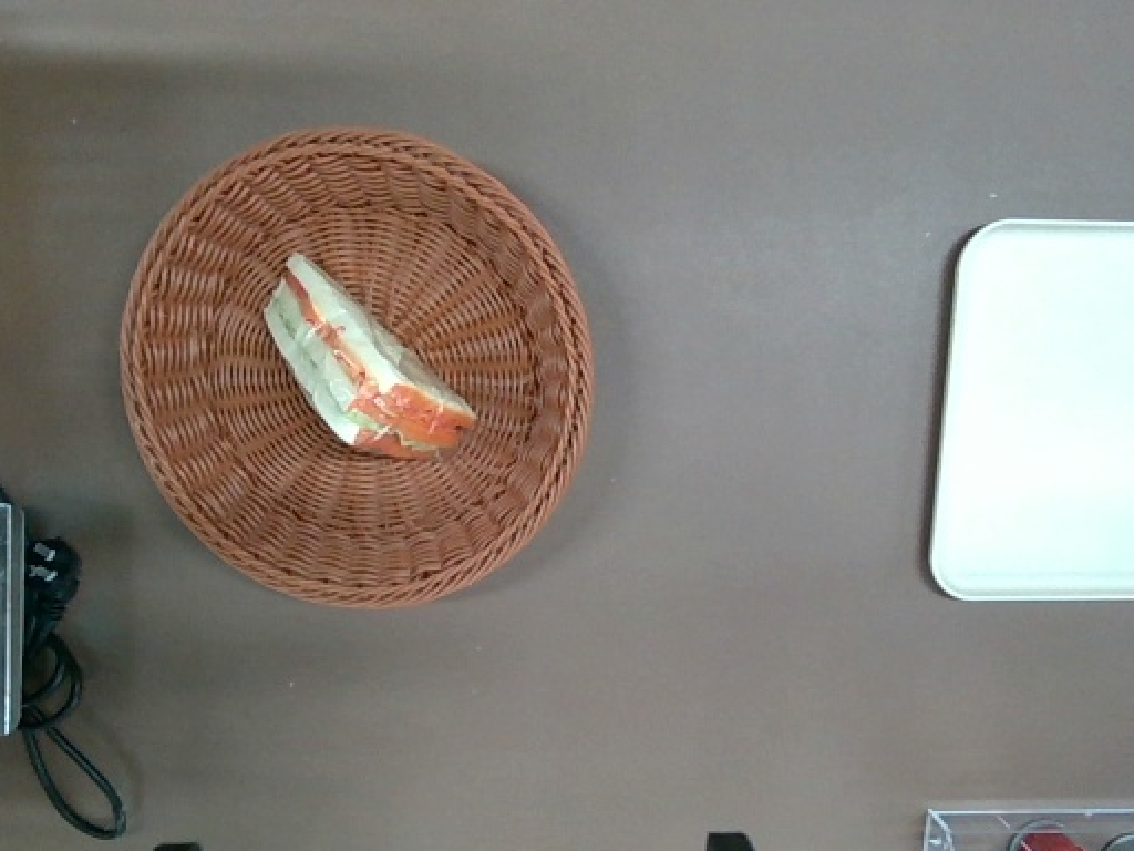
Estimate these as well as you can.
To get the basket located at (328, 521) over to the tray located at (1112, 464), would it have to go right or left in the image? right
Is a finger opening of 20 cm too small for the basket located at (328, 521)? yes
